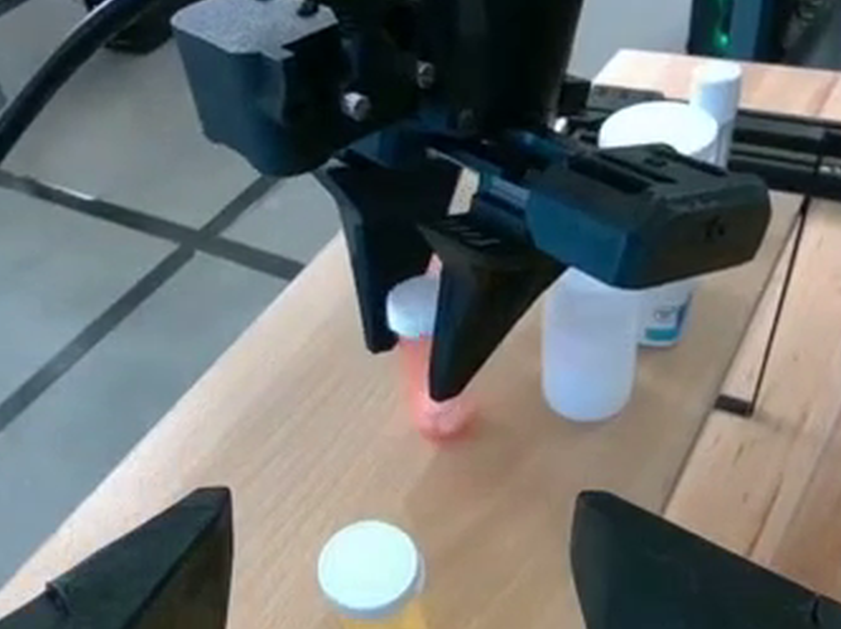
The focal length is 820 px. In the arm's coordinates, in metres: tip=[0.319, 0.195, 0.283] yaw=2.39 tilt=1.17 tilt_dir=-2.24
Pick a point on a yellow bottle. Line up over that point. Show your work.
Yellow bottle: pixel (377, 610)
Going straight down, the gripper lands: below the image
Error right in the image ≈ -0.020 m
Error up in the image ≈ 0.044 m
Image right, in the arm's axes = (cos(yaw), sin(yaw)) = (cos(2.39), sin(2.39)) = (-0.731, 0.683)
Image up, in the arm's axes = (-sin(yaw), cos(yaw)) = (-0.683, -0.731)
Move = error right × image right + error up × image up = -0.020 × (-0.731, 0.683) + 0.044 × (-0.683, -0.731) = (-0.015, -0.046) m
New position = tip + move = (0.319, 0.195) + (-0.015, -0.046) = (0.304, 0.149) m
Distance to move = √((-0.015)² + (-0.046)²) = 0.048 m
Lined up before moving (within 0.02 m)? 0.048 ≥ 0.02, so no
